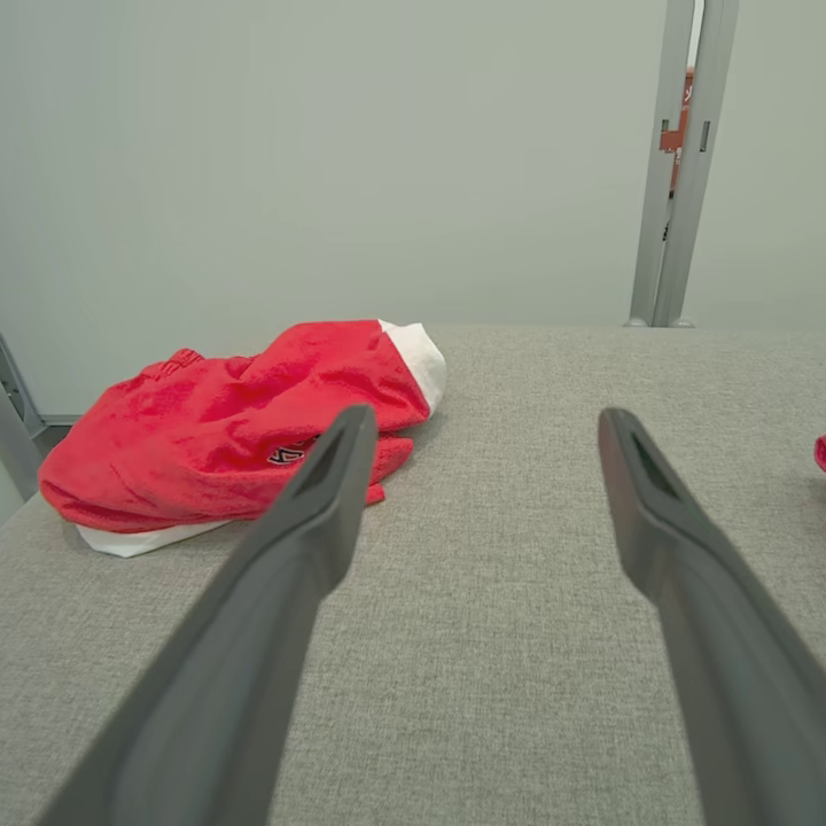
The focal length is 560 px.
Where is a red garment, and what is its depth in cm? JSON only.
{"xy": [186, 445], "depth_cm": 25.9}
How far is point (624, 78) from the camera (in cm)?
65.8
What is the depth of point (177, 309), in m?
0.82
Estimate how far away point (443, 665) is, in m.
0.21
